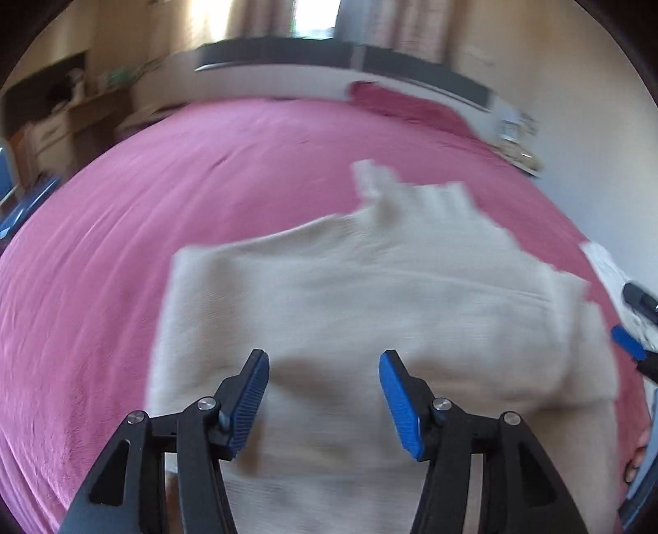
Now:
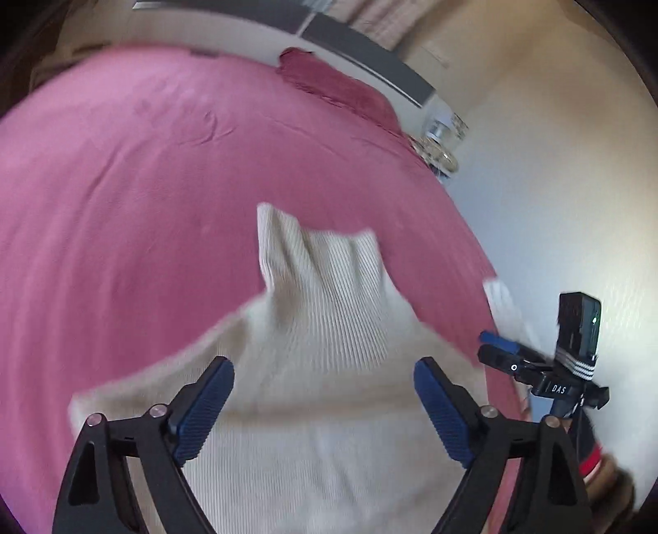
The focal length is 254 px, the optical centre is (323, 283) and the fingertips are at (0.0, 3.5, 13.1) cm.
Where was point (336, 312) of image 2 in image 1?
[435, 225]
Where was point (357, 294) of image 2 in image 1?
[454, 219]
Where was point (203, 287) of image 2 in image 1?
[314, 204]
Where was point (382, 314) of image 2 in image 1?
[480, 234]
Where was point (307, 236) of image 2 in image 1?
[400, 181]
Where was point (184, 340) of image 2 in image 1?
[293, 225]
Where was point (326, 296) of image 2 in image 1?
[424, 215]
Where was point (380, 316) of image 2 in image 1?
[478, 235]
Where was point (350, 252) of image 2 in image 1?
[442, 195]
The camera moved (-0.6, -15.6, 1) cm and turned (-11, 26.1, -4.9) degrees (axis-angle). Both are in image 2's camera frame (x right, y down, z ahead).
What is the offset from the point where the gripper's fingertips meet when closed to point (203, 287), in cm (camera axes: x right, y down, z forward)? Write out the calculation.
Match in image 1: (314, 204)
Lens distortion: small
Corrected for the turn = (314, 204) rotated by (11, -26.1, 4.9) degrees = (191, 124)
Shift in y = 124 - 287 = -163 px
Pixels from centre = 124 - 283 = -159 px
Depth = (focal length · move down - pixels from centre · move ahead) / shift = (254 · (-15.6) - (-159) · 1) / (-163) = (-3962.4 - (-159)) / (-163) = -3803.4 / (-163) = 23.3 cm
Right of the camera ≈ -11.9 cm
Down from the camera ≈ 0.4 cm
Offset = (right, down, depth) - fingertips = (-11.9, 0.4, 23.3) - (0.0, 3.5, 13.1) = (-11.9, -3.1, 10.2) cm
Between the fingers? no
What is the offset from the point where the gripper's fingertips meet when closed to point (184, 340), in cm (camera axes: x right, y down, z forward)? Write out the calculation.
Match in image 1: (293, 225)
Lens distortion: significant, but it mostly cancels in the depth
Corrected for the turn = (293, 225) rotated by (11, -26.1, 4.9) degrees = (160, 144)
Shift in y = 144 - 340 = -196 px
Pixels from centre = 144 - 283 = -139 px
Depth = (focal length · move down - pixels from centre · move ahead) / shift = (254 · (-15.6) - (-139) · 1) / (-196) = (-3962.4 - (-139)) / (-196) = -3823.4 / (-196) = 19.5 cm
Right of the camera ≈ -12.3 cm
Down from the camera ≈ 5.0 cm
Offset = (right, down, depth) - fingertips = (-12.3, 5.0, 19.5) - (0.0, 3.5, 13.1) = (-12.3, 1.5, 6.4) cm
Between the fingers? no
